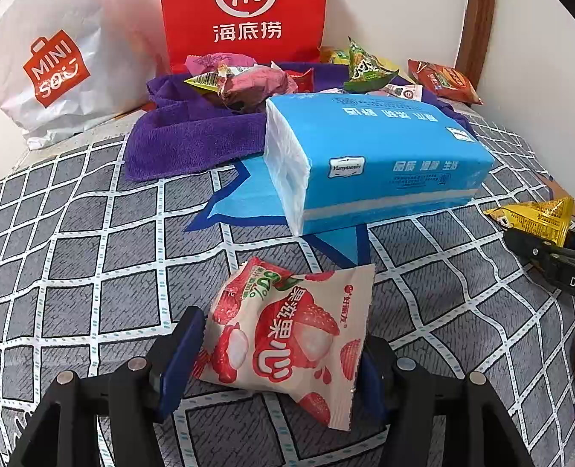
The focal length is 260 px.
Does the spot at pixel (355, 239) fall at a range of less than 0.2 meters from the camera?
Yes.
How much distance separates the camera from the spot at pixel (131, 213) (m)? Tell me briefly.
Looks like 0.160 meters.
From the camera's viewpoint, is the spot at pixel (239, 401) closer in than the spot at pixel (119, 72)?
Yes.
